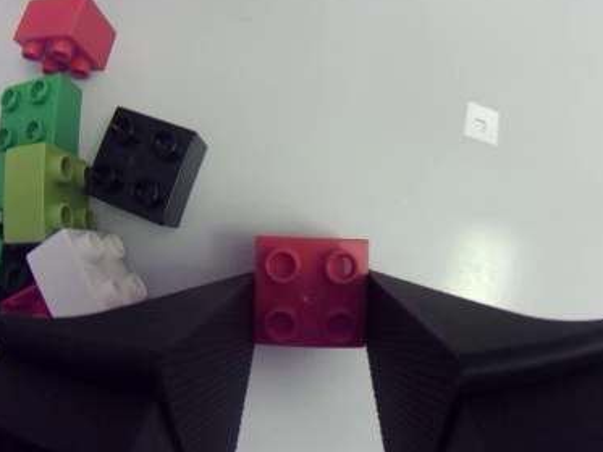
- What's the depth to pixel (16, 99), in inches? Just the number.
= 4.0
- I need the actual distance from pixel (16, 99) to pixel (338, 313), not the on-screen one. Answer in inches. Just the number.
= 5.4
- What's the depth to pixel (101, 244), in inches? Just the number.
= 4.1
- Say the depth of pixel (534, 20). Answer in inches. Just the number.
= 5.5
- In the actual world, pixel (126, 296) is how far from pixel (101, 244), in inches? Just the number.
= 0.7
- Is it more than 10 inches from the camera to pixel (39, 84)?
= No
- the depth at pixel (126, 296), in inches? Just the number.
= 3.9
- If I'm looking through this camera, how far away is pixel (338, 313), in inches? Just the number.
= 3.8
